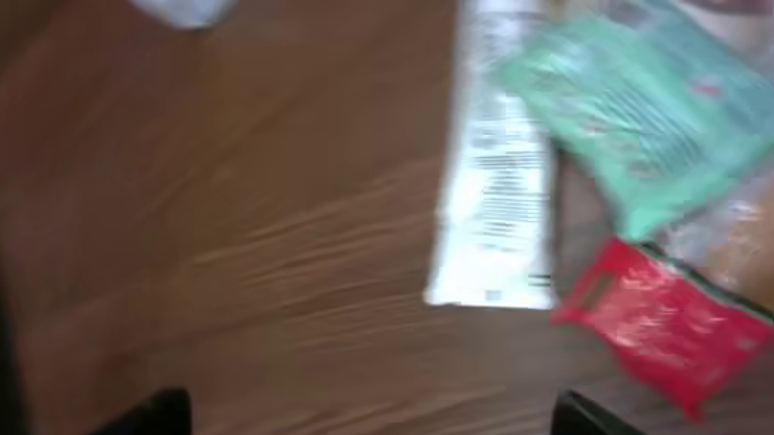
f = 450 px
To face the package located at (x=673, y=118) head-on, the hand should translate 13.4 cm to the right and 4.1 cm up.
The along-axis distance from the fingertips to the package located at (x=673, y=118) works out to 13.2 cm.
